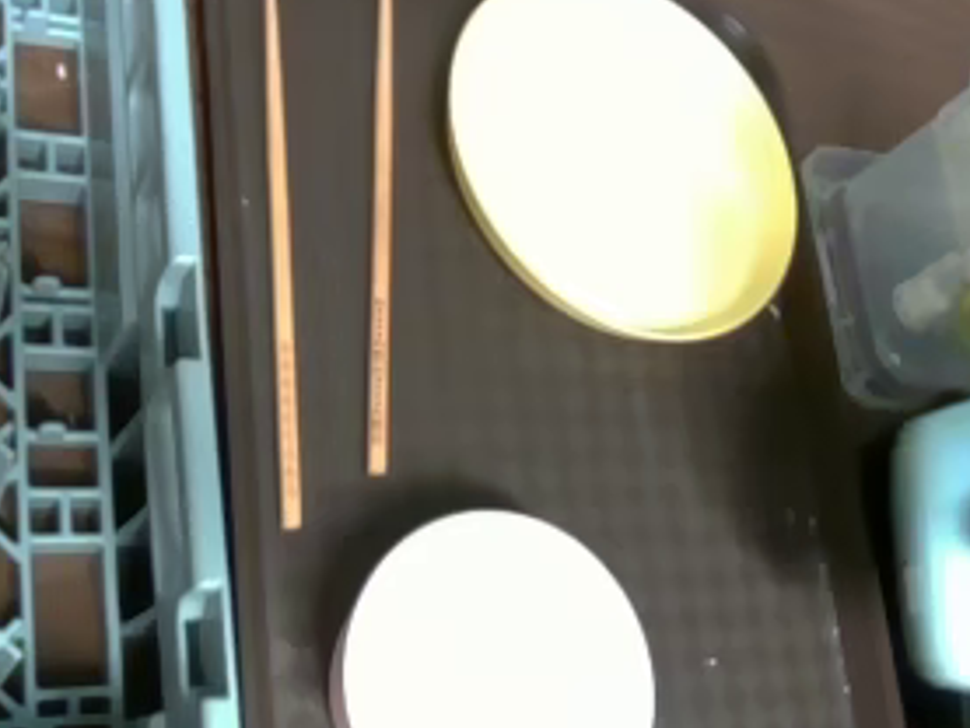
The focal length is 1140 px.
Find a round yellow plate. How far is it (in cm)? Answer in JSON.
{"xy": [618, 152], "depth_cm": 52.9}
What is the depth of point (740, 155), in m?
0.548
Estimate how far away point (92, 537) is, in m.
0.382
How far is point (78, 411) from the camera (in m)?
0.395
